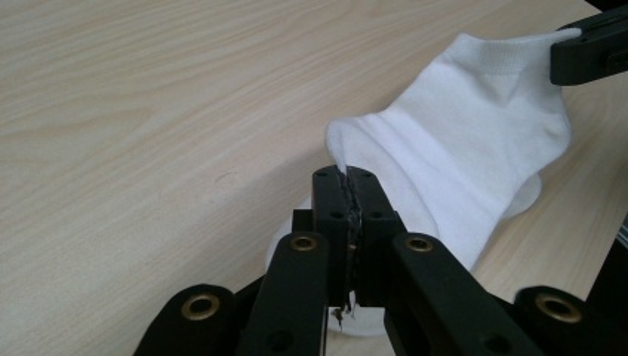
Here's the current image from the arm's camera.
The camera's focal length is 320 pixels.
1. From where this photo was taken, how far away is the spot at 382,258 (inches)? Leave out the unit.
3.1
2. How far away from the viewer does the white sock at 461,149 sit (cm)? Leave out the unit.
16.3
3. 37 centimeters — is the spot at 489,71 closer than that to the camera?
yes
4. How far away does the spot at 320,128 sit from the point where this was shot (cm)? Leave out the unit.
20.3
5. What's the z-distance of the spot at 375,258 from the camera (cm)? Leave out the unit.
7.9
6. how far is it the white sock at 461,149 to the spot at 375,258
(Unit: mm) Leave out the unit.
109
